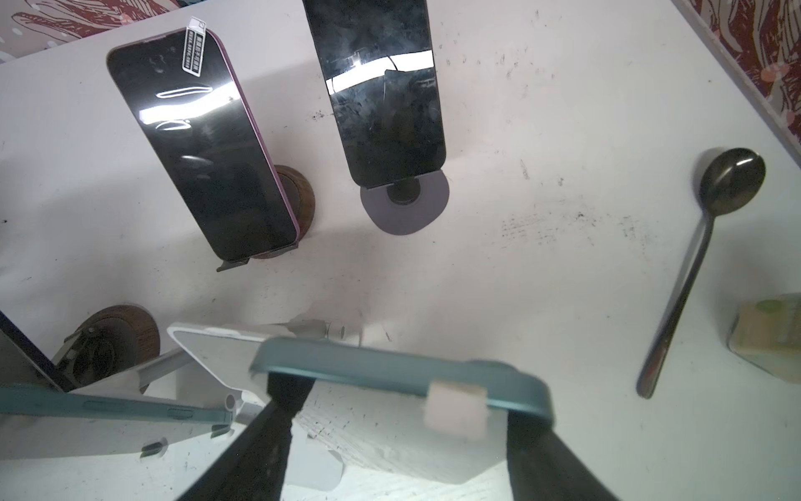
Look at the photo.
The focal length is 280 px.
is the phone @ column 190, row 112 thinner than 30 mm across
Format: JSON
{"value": false}
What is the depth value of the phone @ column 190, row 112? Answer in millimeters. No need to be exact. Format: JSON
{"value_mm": 190}
